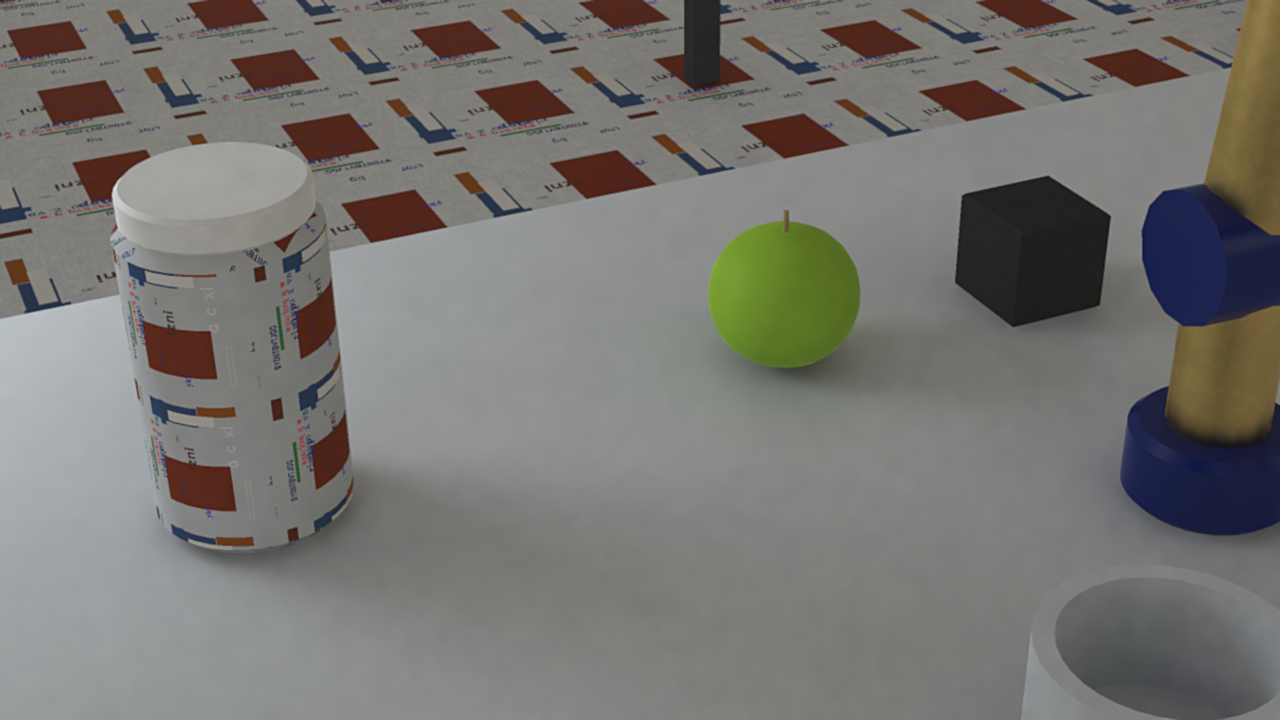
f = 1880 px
greater camera distance (the surface at 206,161, the cube at 1031,250):
the cube at 1031,250
greater camera distance (the surface at 663,710, the surface at 243,29):
the surface at 243,29
3D distance between the jar at 234,344 and the surface at 206,161:
3 inches
the jar at 234,344 depth (from camera):
28 inches
the surface at 677,501 depth (from camera):
31 inches
